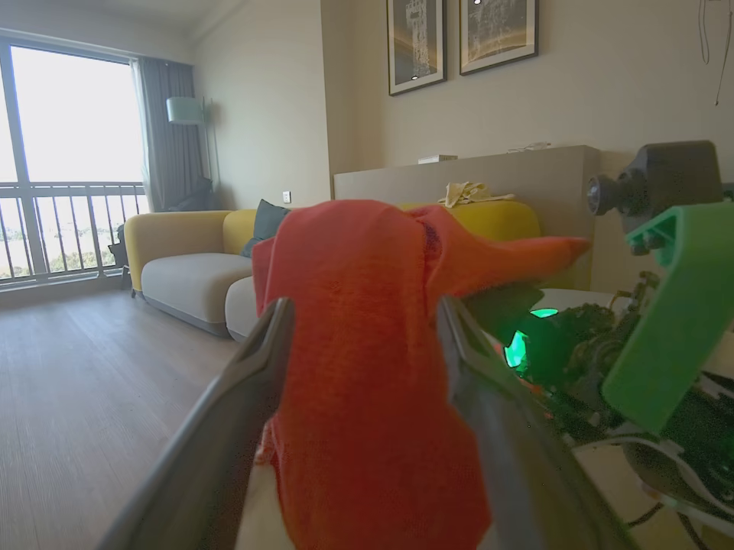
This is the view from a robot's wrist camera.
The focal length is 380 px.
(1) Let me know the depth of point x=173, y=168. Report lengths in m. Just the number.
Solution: 3.29
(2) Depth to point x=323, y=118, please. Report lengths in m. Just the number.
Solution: 2.36
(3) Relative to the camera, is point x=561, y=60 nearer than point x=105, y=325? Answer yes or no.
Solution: Yes
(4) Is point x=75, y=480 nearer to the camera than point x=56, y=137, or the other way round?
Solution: point x=75, y=480
